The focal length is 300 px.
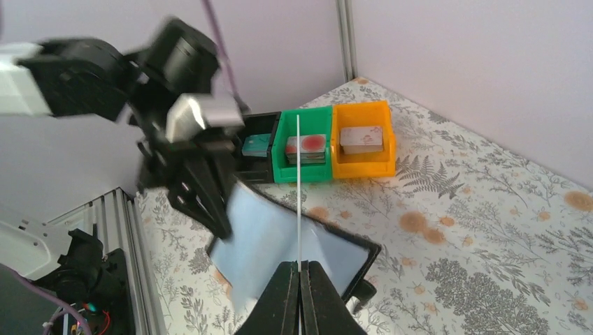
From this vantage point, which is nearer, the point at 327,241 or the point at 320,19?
the point at 327,241

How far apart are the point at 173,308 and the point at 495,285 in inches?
19.86

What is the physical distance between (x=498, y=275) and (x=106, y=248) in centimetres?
72.4

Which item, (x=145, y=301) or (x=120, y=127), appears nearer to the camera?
(x=145, y=301)

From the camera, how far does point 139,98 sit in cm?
32.8

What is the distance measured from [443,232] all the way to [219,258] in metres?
0.38

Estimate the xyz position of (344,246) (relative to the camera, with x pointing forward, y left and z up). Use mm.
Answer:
(213, -33, -54)

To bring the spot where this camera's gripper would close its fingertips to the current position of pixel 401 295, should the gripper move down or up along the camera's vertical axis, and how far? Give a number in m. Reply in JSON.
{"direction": "down", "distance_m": 0.152}

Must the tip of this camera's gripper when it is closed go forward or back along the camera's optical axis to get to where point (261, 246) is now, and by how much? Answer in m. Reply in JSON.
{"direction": "forward", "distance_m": 0.160}

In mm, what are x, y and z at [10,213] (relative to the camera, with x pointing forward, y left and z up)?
(391, 378, -58)

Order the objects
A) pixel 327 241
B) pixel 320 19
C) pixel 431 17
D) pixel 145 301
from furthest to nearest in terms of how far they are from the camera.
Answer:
pixel 320 19 > pixel 431 17 > pixel 145 301 > pixel 327 241

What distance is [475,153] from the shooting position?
602 mm

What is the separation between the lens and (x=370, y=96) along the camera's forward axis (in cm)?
81.9

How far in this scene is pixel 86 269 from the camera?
449mm

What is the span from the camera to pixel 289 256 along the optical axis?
0.775 ft

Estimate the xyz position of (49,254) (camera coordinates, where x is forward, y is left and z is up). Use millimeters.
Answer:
(410, 343, -116)

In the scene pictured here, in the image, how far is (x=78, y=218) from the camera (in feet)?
2.34

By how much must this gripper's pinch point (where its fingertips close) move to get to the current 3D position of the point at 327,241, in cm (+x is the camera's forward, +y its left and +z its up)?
(13.0, -2.0, -1.9)

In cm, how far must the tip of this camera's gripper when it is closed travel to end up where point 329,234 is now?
13.4

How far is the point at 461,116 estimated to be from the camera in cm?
65.8

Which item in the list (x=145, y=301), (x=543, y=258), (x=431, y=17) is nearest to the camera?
(x=543, y=258)

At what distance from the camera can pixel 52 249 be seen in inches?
16.32

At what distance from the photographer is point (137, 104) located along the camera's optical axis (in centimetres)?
32.8

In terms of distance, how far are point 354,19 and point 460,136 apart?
16.56 inches

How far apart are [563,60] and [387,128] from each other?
279 millimetres

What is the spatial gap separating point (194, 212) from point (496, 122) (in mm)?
593

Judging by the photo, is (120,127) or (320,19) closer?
(120,127)
